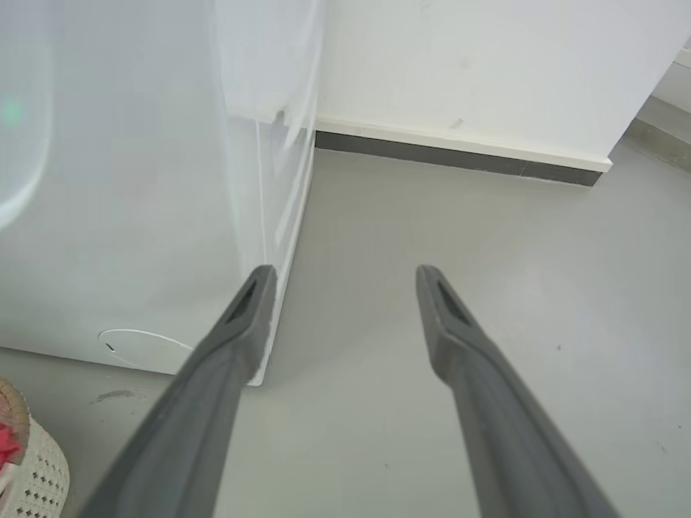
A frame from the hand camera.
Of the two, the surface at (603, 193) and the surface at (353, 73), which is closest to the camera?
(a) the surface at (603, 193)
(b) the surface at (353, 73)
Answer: b
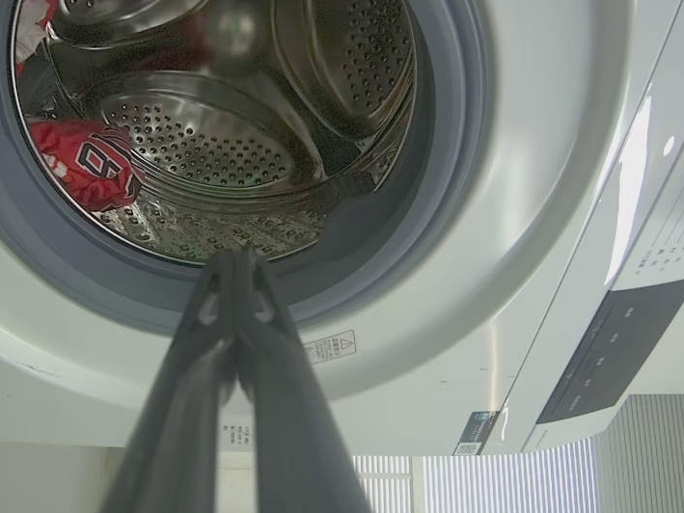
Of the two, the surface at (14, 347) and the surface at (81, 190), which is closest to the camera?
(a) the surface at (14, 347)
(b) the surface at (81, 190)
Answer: a
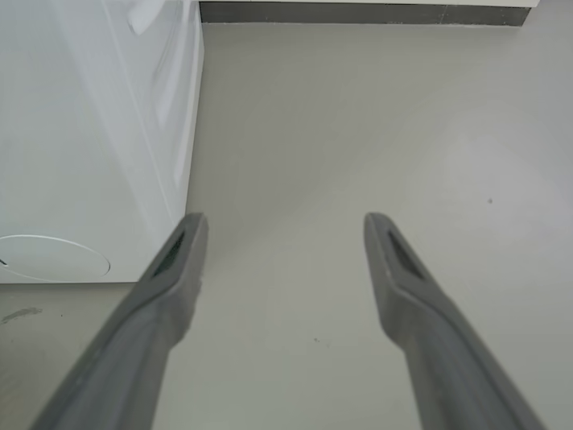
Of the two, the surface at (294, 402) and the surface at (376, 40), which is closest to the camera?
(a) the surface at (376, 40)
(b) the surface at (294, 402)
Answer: b
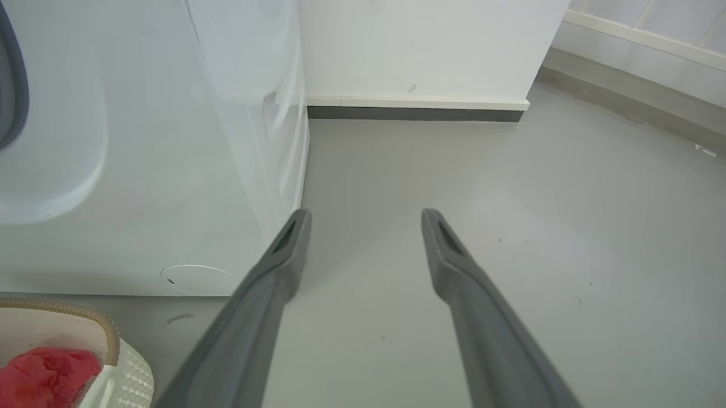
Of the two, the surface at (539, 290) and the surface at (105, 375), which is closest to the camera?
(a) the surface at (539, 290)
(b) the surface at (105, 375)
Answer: b
